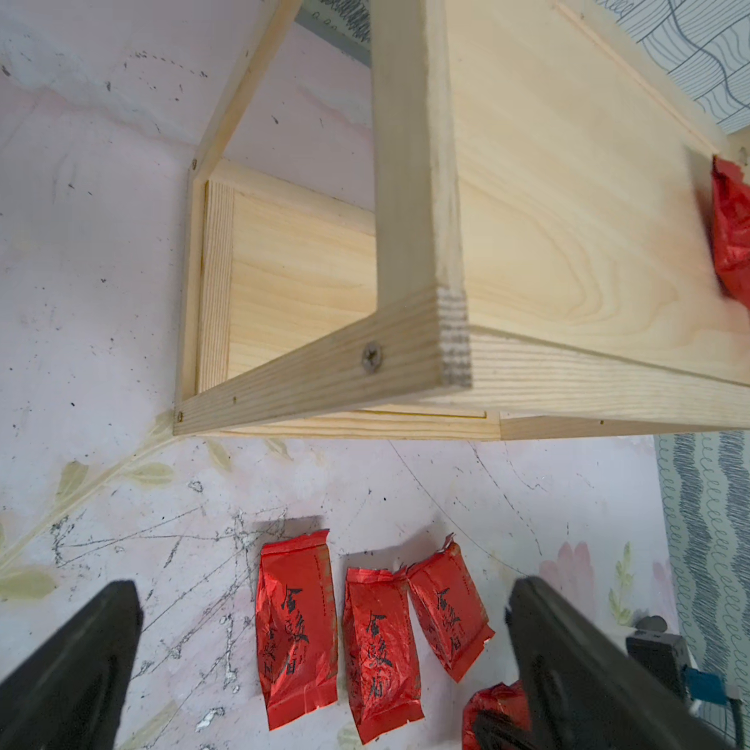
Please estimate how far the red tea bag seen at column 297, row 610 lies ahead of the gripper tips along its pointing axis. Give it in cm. ~11.4 centimetres.
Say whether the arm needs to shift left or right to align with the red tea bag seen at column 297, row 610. Left.
